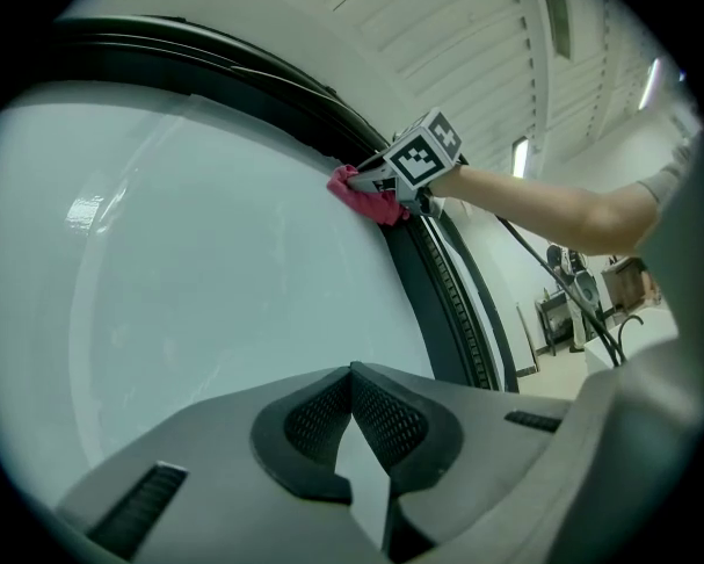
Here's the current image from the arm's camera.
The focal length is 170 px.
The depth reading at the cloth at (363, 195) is 0.307 m.
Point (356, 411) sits 0.095 m from the camera.
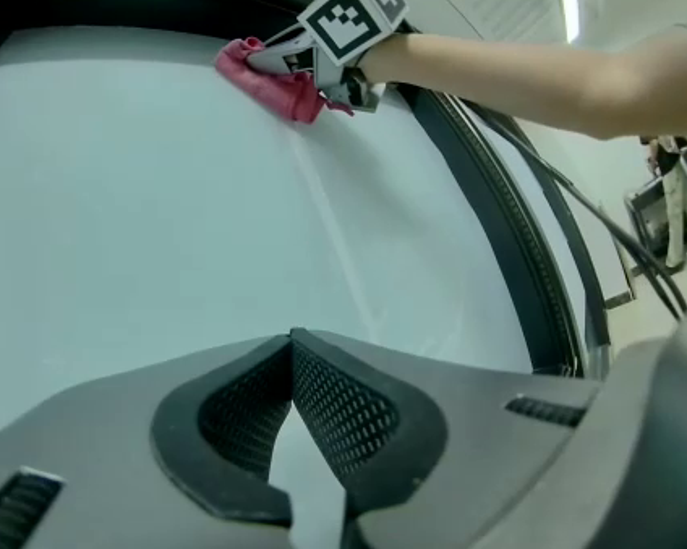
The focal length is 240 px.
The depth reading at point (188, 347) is 0.142 m.
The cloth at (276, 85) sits 0.231 m from the camera.
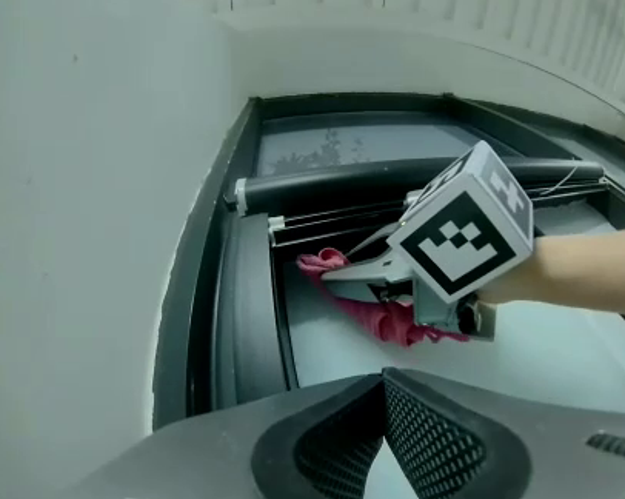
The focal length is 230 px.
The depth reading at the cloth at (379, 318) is 0.209 m.
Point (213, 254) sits 0.226 m from the camera.
